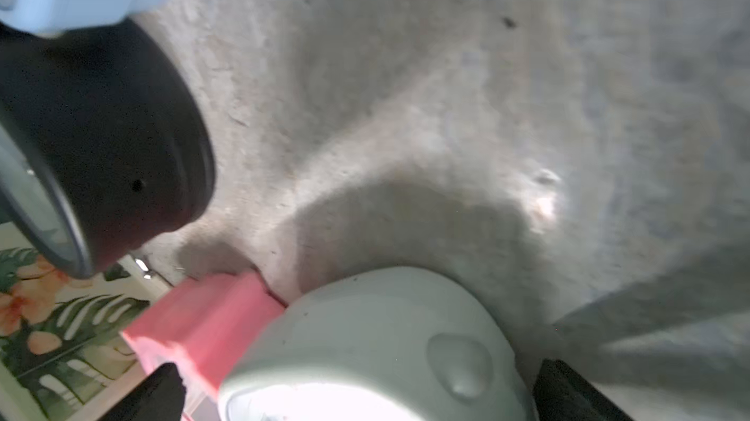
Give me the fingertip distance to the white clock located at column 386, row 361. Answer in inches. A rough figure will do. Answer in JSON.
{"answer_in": 1}
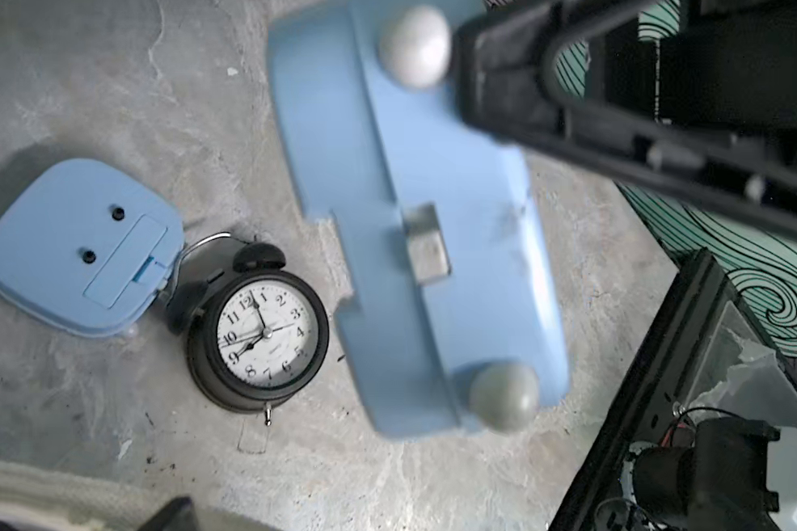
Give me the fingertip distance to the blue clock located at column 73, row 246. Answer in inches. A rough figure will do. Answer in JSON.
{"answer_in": 13}
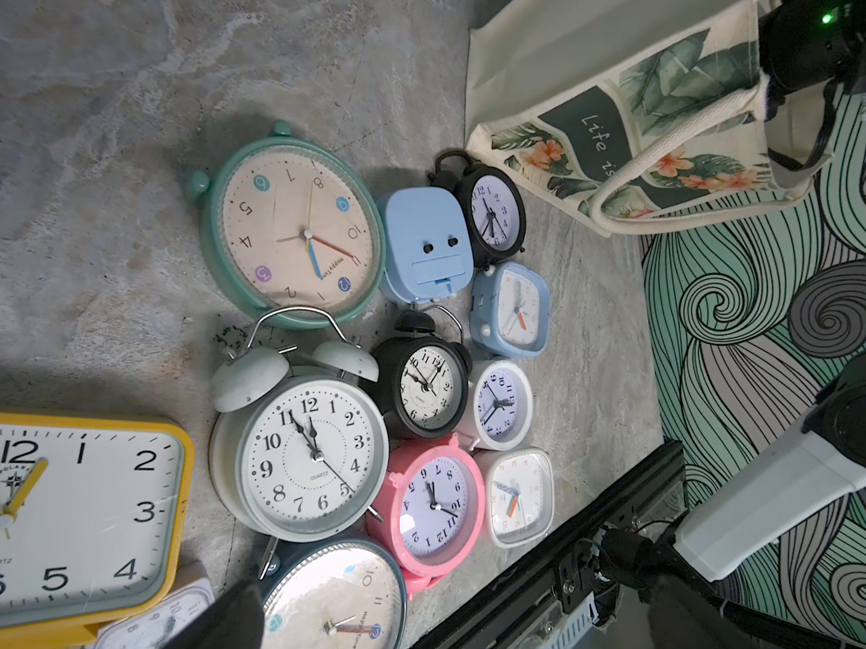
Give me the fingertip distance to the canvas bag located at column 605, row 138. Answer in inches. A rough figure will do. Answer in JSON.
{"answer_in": 16}
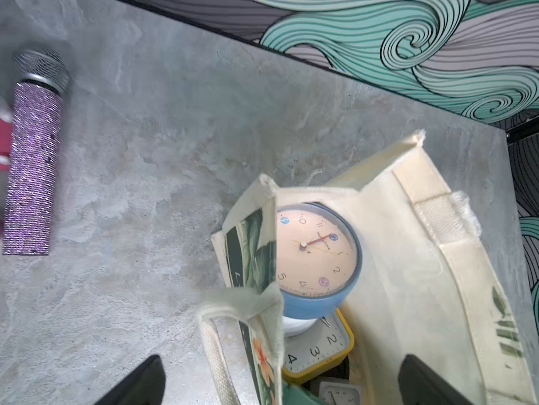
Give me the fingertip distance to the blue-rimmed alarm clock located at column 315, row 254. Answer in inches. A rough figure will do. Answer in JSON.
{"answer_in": 6}
